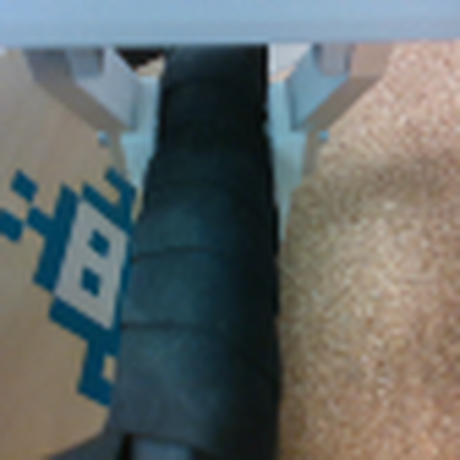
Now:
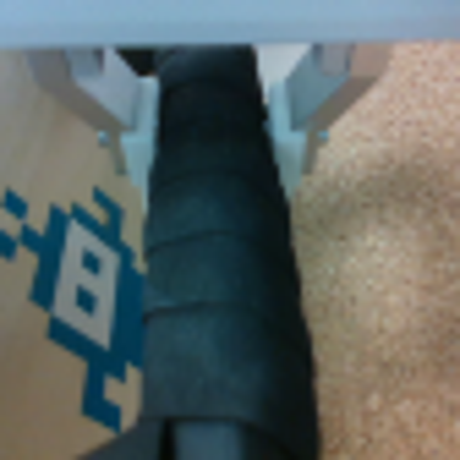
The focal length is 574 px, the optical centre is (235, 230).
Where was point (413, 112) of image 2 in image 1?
out of view
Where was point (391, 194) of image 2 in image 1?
out of view
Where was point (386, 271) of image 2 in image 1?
out of view
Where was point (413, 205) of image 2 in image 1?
out of view
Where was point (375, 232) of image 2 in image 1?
out of view
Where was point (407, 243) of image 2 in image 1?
out of view
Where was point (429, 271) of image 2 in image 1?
out of view
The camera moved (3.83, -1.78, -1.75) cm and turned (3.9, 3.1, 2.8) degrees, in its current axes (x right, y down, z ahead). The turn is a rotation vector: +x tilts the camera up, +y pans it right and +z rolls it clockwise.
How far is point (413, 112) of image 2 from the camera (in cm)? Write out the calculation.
In image 1: out of view, so can't triangulate
Estimated depth ≈ 30.6 cm
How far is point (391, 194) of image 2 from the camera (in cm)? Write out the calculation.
In image 1: out of view, so can't triangulate
Estimated depth ≈ 28.5 cm
